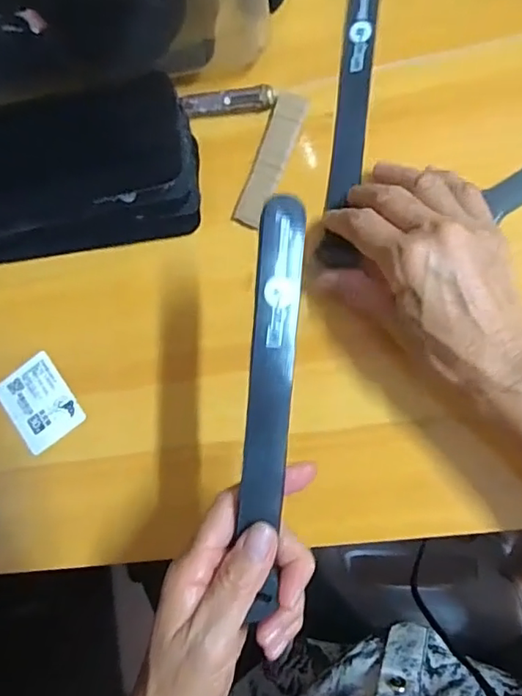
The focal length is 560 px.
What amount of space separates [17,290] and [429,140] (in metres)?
0.304

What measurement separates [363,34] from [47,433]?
342mm

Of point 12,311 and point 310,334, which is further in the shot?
point 12,311

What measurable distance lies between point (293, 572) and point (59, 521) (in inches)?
7.81

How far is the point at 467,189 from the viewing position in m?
0.329

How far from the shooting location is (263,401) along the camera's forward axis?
0.264m

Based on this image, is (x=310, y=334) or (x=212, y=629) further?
(x=310, y=334)

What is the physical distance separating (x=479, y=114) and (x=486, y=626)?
0.447 m

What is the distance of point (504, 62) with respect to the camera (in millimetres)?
376

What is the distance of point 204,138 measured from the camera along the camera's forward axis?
1.327 feet

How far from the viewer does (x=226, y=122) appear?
403 mm

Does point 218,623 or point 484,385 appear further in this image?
point 484,385

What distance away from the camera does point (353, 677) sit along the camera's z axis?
32.6 cm

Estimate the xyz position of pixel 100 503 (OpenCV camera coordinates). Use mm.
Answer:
(-112, 111, 384)

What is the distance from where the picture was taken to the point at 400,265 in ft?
0.977

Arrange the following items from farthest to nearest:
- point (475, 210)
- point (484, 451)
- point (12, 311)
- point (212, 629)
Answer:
1. point (12, 311)
2. point (484, 451)
3. point (475, 210)
4. point (212, 629)

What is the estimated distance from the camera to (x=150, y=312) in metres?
0.399

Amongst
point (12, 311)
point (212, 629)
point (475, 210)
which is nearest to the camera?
point (212, 629)

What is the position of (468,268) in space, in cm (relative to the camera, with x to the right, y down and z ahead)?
(10.4, -3.8, 29.1)

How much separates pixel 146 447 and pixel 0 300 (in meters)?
0.159

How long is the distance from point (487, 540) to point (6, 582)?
0.586 metres

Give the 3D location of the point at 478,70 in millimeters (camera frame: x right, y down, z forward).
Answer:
(136, -169, 379)

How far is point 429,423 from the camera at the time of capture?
1.175 ft
